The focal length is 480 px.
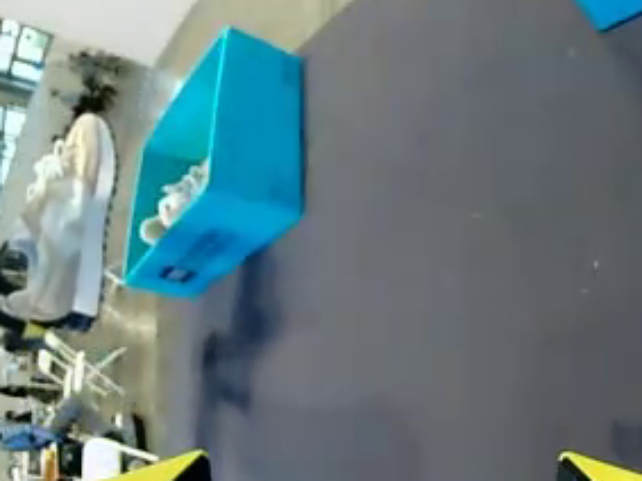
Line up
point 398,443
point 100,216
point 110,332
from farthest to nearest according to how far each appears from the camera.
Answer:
point 110,332 → point 100,216 → point 398,443

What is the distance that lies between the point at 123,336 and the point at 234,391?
13.306 ft

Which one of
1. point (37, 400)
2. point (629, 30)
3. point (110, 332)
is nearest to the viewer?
point (629, 30)

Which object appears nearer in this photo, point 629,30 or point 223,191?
point 629,30

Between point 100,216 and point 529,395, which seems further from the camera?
point 100,216

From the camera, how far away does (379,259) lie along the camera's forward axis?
0.48 meters

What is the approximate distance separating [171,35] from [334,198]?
20.506 feet

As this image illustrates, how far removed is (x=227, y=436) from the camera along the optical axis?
66.6 centimetres

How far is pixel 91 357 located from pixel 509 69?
5949 mm

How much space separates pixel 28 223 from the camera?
49.6 cm

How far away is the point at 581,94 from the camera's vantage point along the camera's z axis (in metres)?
0.34

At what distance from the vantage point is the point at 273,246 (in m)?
0.67

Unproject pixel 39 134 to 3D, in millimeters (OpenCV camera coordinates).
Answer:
(-4643, -1804, 6741)

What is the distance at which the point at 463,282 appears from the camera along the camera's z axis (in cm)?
39.3

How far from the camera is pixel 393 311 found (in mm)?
452

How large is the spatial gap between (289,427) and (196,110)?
570mm

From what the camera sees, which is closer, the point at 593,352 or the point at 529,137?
the point at 593,352

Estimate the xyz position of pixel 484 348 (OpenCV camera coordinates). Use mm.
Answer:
(130, 86, 360)

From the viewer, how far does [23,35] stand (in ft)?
18.97

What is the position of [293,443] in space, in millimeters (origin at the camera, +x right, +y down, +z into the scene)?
(-37, 240, 533)

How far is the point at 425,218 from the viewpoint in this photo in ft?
1.47

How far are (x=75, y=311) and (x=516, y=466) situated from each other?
49.0 cm

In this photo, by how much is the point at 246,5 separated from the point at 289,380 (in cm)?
392.5
